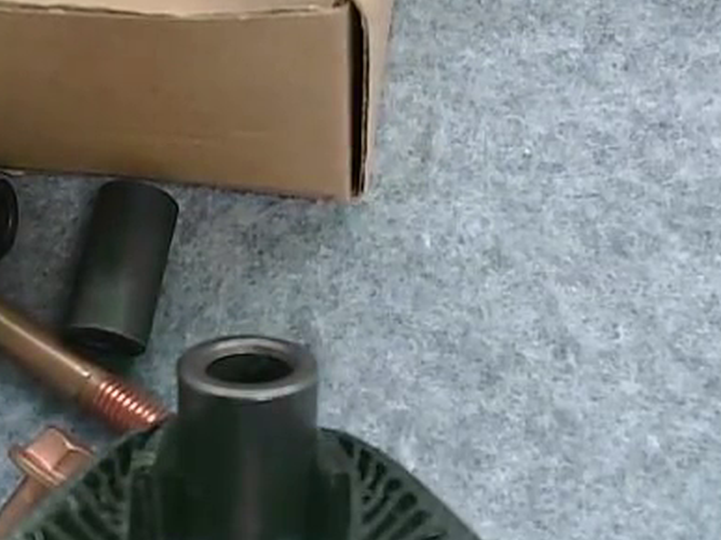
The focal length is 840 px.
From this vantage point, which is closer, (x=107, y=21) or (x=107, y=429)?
(x=107, y=21)

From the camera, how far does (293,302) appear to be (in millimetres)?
184

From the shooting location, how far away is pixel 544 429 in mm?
171

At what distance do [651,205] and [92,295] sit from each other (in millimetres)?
124

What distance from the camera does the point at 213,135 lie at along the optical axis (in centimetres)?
16.8

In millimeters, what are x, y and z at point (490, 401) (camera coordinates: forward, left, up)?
(174, -27, -27)

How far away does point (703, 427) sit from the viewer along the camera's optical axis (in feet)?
0.560

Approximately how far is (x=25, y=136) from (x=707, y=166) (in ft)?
0.494

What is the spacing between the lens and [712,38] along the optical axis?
21.2 cm

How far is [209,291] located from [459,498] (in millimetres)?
69

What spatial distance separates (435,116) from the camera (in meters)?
0.204

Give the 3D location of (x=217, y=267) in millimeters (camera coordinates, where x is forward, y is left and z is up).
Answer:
(188, 32, 1)

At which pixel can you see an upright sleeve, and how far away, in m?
[243,388], 0.105 m

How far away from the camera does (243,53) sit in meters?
0.143

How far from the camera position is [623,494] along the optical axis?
0.543ft

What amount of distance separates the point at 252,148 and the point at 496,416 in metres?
0.074

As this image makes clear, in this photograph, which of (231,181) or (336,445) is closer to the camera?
(336,445)

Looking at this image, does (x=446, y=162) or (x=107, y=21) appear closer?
(x=107, y=21)
